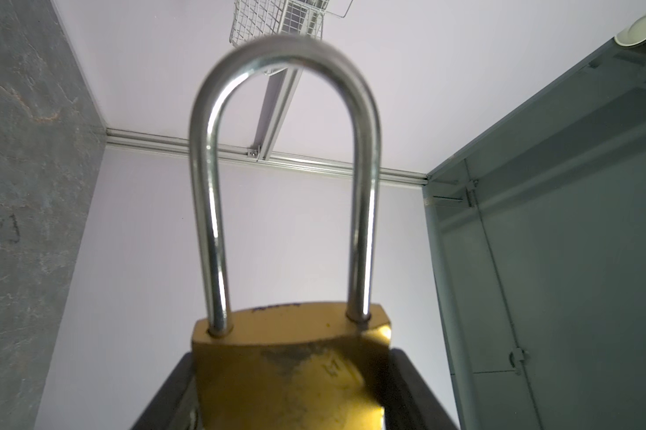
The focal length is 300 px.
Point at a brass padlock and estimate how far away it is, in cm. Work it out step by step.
Pixel: (288, 364)
Opposite edges: (200, 251), (372, 249)
Size in pixels = √((372 − 200)² + (251 − 249)²) = 172 px
Real size ≈ 4.7 cm
Distance from the camera = focal length × real size ÷ size in pixels = 300 × 4.7 ÷ 172 = 8.2 cm
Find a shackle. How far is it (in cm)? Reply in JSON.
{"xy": [277, 51], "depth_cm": 6.9}
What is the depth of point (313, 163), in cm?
89.0
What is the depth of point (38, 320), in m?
0.47
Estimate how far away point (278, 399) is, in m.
0.08
